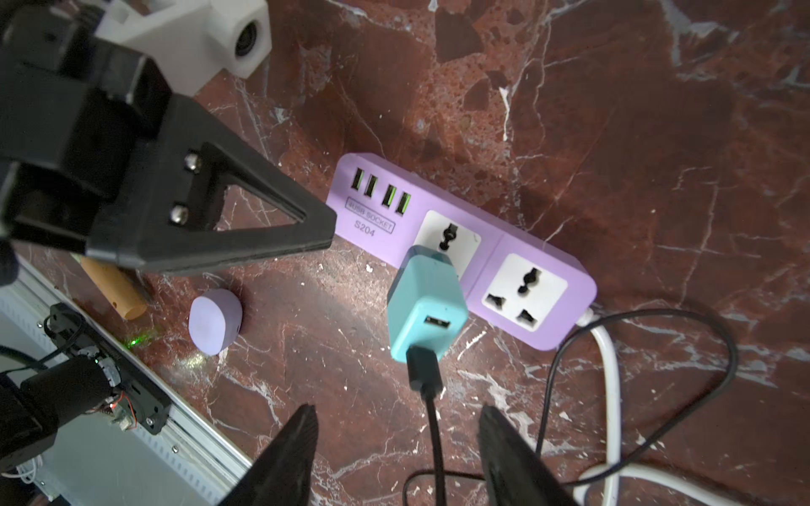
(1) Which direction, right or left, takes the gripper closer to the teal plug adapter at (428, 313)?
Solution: right
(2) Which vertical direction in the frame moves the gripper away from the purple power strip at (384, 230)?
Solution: down
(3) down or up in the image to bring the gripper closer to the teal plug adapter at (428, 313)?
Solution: up
